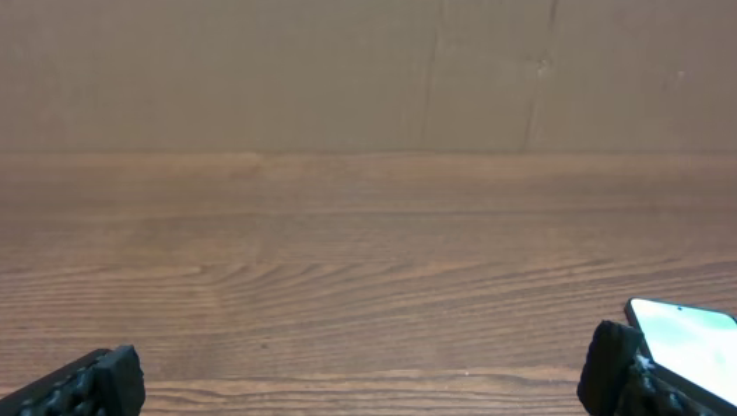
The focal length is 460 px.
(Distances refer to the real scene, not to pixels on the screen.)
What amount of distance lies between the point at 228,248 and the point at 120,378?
34.8 centimetres

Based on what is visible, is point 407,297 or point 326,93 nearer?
point 407,297

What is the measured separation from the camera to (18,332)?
31.6 cm

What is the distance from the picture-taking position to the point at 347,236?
1.462 feet

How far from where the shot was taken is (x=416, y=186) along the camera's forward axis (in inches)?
21.37

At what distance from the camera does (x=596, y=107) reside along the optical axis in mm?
632

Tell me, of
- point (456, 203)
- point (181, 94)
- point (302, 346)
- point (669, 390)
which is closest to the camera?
point (669, 390)

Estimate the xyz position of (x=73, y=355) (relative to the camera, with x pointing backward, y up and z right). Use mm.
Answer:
(-302, -102, -205)

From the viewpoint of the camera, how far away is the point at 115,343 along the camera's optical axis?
0.312 m

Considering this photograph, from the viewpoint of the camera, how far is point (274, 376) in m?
0.297

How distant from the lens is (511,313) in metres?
0.363

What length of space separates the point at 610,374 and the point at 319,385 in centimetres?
23.2

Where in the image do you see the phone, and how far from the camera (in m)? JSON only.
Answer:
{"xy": [716, 359], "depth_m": 0.320}

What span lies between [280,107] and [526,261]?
1.168ft

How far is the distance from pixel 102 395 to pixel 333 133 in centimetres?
55.4

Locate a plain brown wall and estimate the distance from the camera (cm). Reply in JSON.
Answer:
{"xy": [346, 44], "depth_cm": 55.9}

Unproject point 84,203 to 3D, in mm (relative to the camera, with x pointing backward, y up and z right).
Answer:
(-477, 5, -309)

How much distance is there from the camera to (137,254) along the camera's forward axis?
0.404 meters

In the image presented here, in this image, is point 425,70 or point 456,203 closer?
point 456,203
